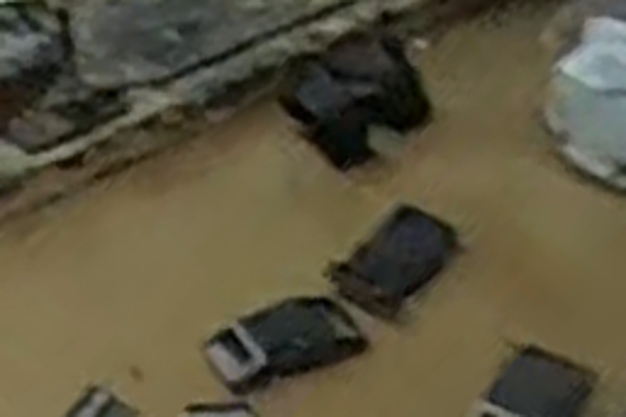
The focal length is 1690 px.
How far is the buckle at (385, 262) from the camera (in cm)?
60.6
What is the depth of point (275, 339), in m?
0.58
